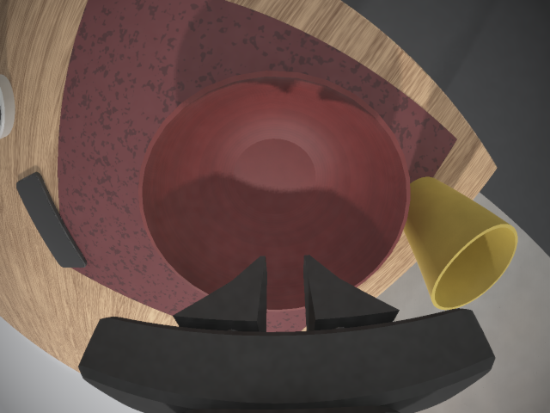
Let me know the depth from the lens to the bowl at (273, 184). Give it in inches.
8.8

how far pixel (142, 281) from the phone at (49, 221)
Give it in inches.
6.5

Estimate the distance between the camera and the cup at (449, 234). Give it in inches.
5.8

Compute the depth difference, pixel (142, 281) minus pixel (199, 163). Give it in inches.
4.2

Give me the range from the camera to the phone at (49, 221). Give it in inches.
9.6

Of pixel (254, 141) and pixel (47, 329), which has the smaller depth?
pixel (254, 141)

